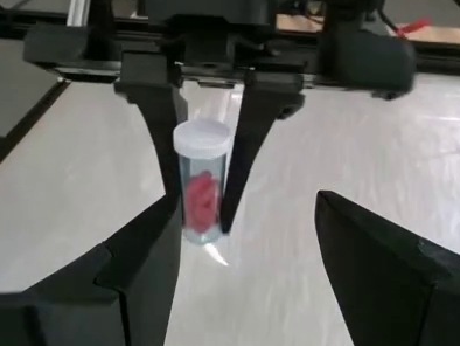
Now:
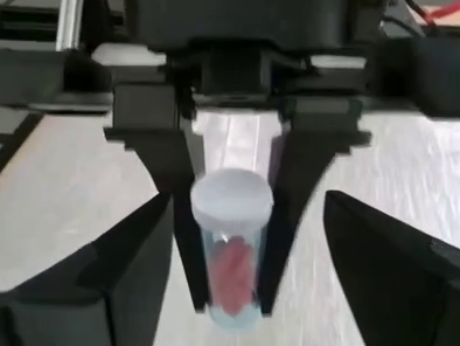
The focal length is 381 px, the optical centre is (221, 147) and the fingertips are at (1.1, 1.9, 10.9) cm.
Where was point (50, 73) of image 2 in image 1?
[79, 39]
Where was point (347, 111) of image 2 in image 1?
[292, 82]
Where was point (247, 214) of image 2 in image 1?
[213, 145]
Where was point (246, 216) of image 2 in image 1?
[213, 146]
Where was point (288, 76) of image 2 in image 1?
[250, 55]
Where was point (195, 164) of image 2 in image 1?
[179, 115]
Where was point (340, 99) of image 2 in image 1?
[288, 74]
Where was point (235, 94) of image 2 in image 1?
[208, 61]
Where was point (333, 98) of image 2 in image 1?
[283, 73]
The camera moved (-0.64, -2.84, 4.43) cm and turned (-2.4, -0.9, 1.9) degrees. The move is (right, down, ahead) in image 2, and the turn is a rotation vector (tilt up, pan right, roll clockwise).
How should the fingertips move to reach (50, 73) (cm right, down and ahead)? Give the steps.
Match in image 1: (79, 39)
Lens distortion: small
With the camera's turn undone = (79, 39) rotated by (2.4, 0.9, -1.9) degrees = (80, 27)
Parallax in y = 27 - 73 = -46 px
Pixels from centre = 27 - 147 = -120 px
Depth = (focal length × move down - pixels from centre × move ahead) / parallax = (381 × (-2.84) - (-120) × 4.43) / (-46) = (-1082.04 - (-531.6)) / (-46) = -550.44 / (-46) = 12.0 cm
Right of the camera = (x - centre x) × depth / focal length = (50 - 221) × 12.0 / 381 = -5.4 cm
Down from the camera = (y - centre y) × depth / focal length = (73 - 147) × 12.0 / 381 = -2.3 cm
Offset = (right, down, depth) - fingertips = (-5.4, -2.3, 12.0) - (1.1, 1.9, 10.9) = (-6.5, -4.2, 1.1) cm
Is that point where the fingertips would close? no
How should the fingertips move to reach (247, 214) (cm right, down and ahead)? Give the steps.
Match in image 1: (213, 145)
Lens distortion: small
With the camera's turn undone = (213, 145) rotated by (2.4, 0.9, -1.9) degrees = (219, 129)
Parallax in y = 129 - 214 = -85 px
Pixels from centre = 129 - 147 = -18 px
Depth = (focal length × move down - pixels from centre × move ahead) / parallax = (381 × (-2.84) - (-18) × 4.43) / (-85) = (-1082.04 - (-79.74)) / (-85) = -1002.3 / (-85) = 11.8 cm
Right of the camera = (x - centre x) × depth / focal length = (247 - 221) × 11.8 / 381 = 0.8 cm
Down from the camera = (y - centre y) × depth / focal length = (214 - 147) × 11.8 / 381 = 2.1 cm
Offset = (right, down, depth) - fingertips = (0.8, 2.1, 11.8) - (1.1, 1.9, 10.9) = (-0.3, 0.2, 0.9) cm
Is that point where the fingertips would close? maybe
